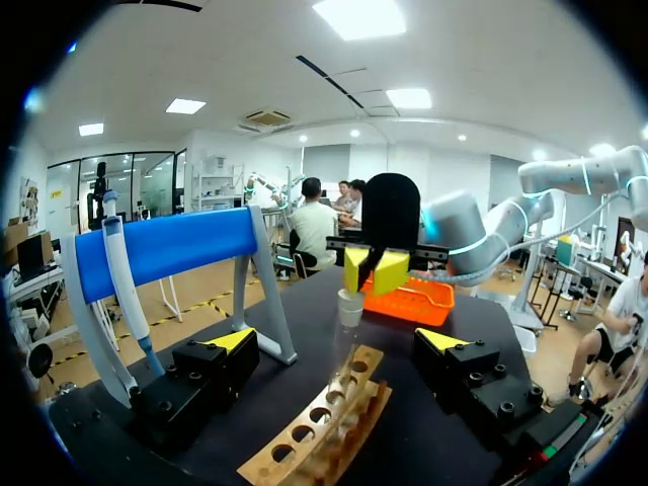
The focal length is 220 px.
I'd like the distance from the camera to point 308,227.
=> About 5.7 ft
I'd like the distance from the camera to point 468,136.
=> About 10.3 ft
I'd like the distance from the camera to point 334,402.
=> About 0.6 ft
I'd like the distance from the camera to point 236,143.
=> About 14.2 ft
